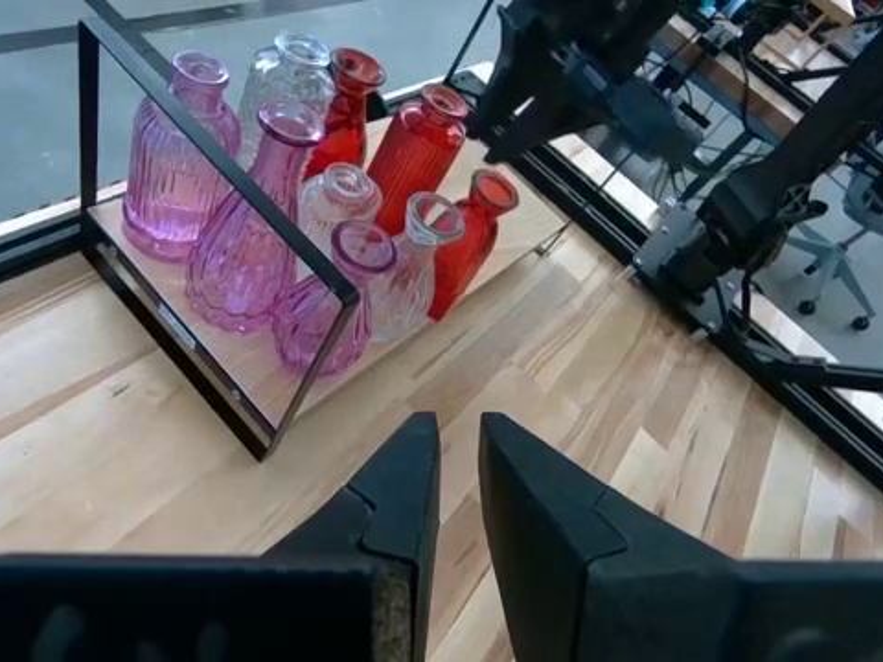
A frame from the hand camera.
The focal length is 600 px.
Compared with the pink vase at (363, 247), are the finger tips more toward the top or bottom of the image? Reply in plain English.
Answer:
The finger tips are nearer the bottom of the image than the pink vase at (363, 247).
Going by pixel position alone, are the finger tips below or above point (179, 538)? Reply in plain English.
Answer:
In the picture, the finger tips are above point (179, 538).
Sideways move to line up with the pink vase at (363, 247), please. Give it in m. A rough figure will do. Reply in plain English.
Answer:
The lateral offset of the pink vase at (363, 247) from the gripper fingertips is 0.04 metres to the left.
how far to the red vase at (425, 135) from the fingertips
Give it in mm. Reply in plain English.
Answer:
Measured at the fingertips, my distance to the red vase at (425, 135) is 329 millimetres.
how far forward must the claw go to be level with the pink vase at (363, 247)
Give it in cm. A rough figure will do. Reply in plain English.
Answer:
The fingertips would draw level with the pink vase at (363, 247) after a forward move of 22 centimetres.
